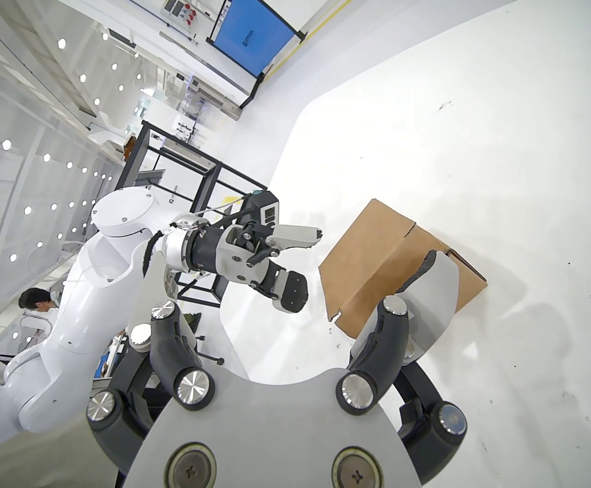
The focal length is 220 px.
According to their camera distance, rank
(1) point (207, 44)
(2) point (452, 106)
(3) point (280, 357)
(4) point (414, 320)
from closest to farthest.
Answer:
1. (4) point (414, 320)
2. (2) point (452, 106)
3. (3) point (280, 357)
4. (1) point (207, 44)

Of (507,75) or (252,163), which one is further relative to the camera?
(252,163)

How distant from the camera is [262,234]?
22.7cm

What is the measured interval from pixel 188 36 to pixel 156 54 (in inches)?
21.28

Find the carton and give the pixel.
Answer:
(384, 259)

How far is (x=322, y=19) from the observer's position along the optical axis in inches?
100.82

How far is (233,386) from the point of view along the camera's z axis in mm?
59

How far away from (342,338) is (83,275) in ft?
1.018

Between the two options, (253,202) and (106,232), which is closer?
(106,232)

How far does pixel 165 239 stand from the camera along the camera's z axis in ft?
0.839

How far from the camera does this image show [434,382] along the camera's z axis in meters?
0.172

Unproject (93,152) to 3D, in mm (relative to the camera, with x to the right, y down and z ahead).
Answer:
(-3650, -1615, 4031)

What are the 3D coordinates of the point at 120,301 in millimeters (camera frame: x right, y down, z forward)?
(-197, 76, 259)

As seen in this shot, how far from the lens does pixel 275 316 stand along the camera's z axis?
0.367 meters

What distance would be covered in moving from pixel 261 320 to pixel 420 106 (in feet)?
1.318

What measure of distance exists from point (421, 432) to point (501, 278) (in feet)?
0.530

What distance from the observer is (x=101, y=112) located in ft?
12.651

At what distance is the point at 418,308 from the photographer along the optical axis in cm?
7.8
